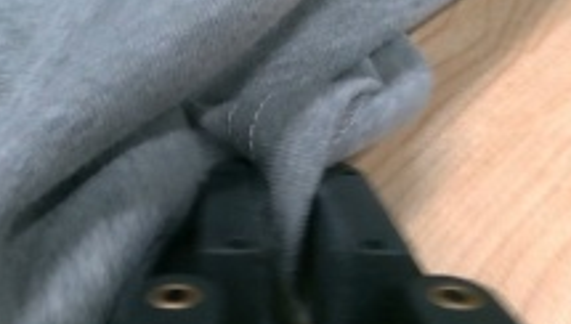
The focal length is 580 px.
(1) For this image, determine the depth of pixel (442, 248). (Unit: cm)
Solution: 11.7 centimetres.
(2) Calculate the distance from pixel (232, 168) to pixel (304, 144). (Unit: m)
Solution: 0.014 metres.
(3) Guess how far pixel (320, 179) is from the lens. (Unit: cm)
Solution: 9.2 centimetres.
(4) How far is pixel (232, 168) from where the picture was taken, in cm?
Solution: 9.8 centimetres.
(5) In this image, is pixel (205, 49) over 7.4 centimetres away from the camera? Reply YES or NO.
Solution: YES.
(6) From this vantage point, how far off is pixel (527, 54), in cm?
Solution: 13.6 centimetres.
